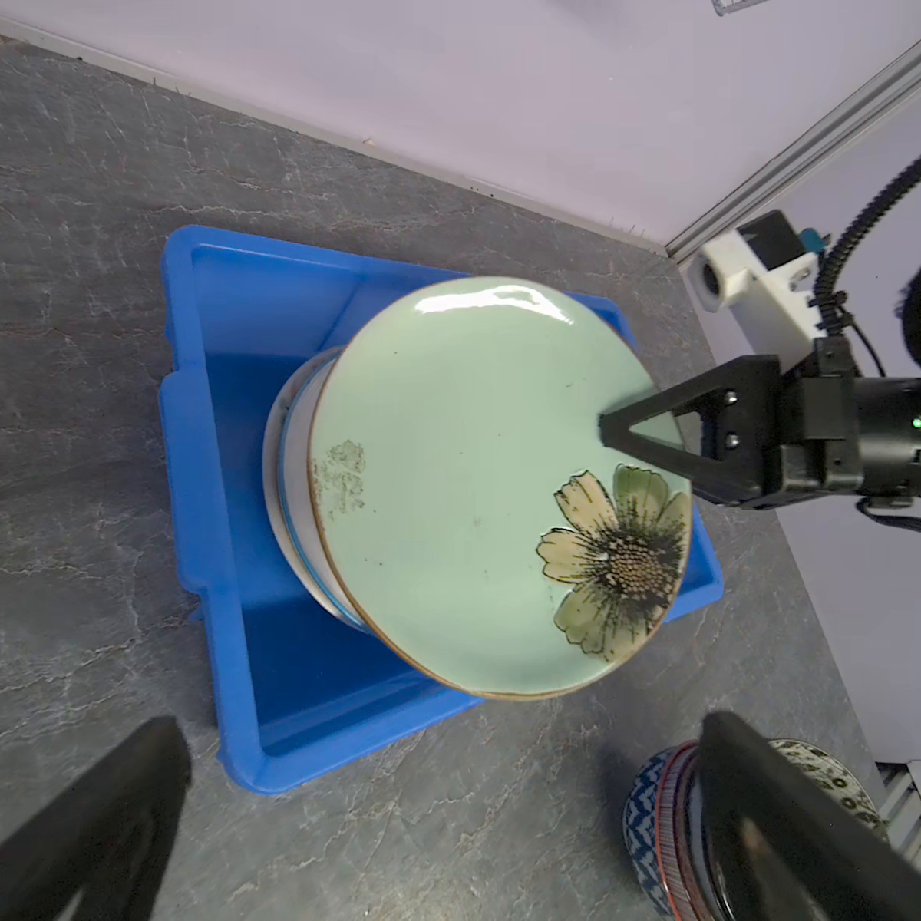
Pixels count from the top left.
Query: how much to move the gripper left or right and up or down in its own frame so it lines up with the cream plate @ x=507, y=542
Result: 4.0 centimetres right, then 6.5 centimetres down
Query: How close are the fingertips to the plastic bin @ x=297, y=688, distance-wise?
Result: 23.0 centimetres
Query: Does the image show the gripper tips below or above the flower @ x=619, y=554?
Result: Below
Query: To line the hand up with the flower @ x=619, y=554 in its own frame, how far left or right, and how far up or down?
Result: 9.9 centimetres right, then 7.5 centimetres down
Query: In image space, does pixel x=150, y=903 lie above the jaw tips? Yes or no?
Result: No
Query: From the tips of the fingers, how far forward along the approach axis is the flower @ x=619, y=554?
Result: 15.4 centimetres
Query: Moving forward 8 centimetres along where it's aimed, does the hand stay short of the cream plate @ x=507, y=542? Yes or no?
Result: Yes
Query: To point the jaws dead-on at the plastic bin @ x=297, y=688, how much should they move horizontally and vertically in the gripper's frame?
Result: 7.4 centimetres left, then 15.8 centimetres down
